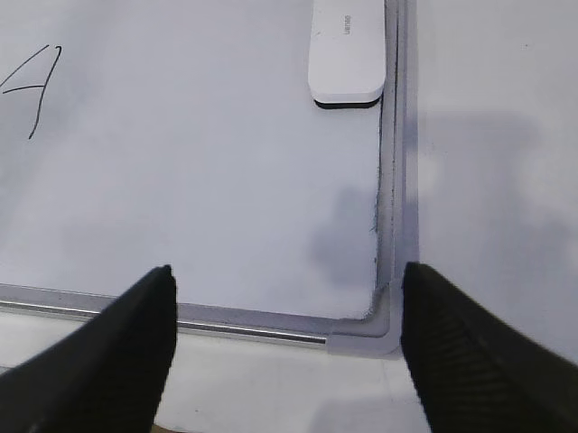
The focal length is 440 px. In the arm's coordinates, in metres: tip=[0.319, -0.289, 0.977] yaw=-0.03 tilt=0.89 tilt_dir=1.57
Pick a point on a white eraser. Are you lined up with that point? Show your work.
White eraser: at (348, 29)
Where the gripper would land, going straight down: (294, 365)
Error right in the picture ≈ 0.051 m
Error up in the picture ≈ 0.262 m
Picture right, in the arm's axes = (cos(yaw), sin(yaw)) = (cos(-0.03), sin(-0.03)) = (1.000, -0.030)
Picture up, in the arm's axes = (-sin(yaw), cos(yaw)) = (0.030, 1.000)
Move = error right * picture right + error up * picture up = 0.051 * (1.000, -0.030) + 0.262 * (0.030, 1.000) = (0.059, 0.260) m
Goal = tip + move = (0.319, -0.289) + (0.059, 0.260) = (0.378, -0.029) m
Distance to move = sqrt(0.059^2 + 0.260^2) = 0.267 m
Lined up (within 0.02 m)? 0.267 >= 0.02, so no
